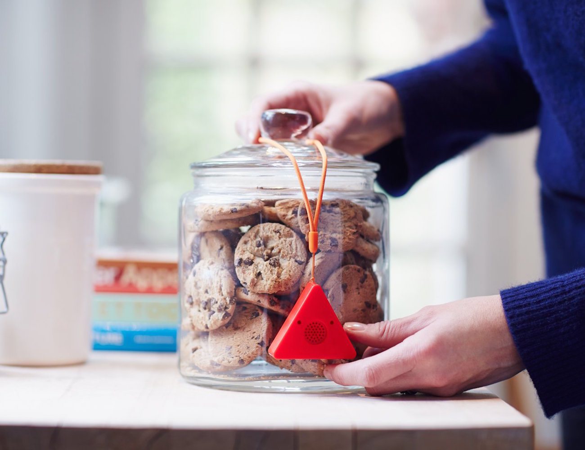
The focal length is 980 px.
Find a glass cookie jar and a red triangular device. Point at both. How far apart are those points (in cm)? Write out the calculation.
Glass cookie jar: pixel (275, 257), depth: about 70.5 cm
Red triangular device: pixel (312, 330), depth: about 69.4 cm
Offset in the image plane: about 5.8 cm
Depth offset = 70.5 - 69.4 = 1.1 cm
Straight-line distance = sqrt(offset in the image plane^2 + depth offset^2) = sqrt(5.8^2 + 1.1^2) = 5.9 cm
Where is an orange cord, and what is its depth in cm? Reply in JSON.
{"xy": [306, 198], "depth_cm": 70.3}
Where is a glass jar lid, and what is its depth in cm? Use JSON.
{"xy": [292, 141], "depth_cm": 78.4}
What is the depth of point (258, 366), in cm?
71.7
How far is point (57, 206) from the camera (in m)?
0.828
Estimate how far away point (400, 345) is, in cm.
68.8
